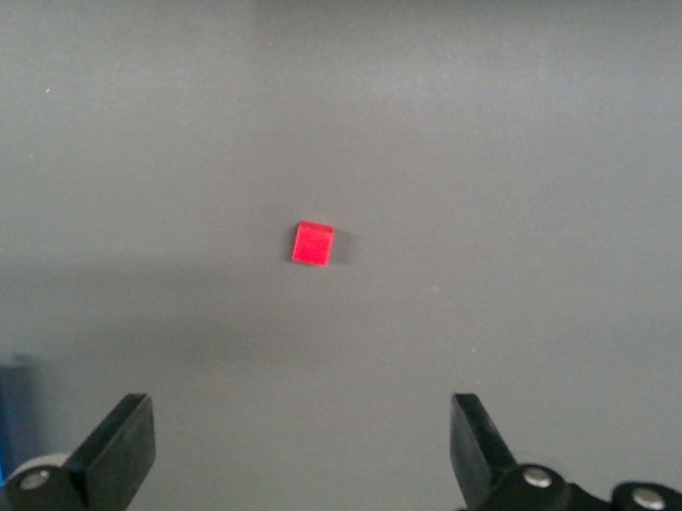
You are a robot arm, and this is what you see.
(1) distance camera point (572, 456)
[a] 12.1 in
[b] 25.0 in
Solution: b
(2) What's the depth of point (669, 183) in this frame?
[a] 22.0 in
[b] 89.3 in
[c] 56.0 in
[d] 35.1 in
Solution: a
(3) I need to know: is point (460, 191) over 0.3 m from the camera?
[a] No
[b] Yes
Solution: b
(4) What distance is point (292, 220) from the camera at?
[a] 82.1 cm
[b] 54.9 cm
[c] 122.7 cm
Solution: b
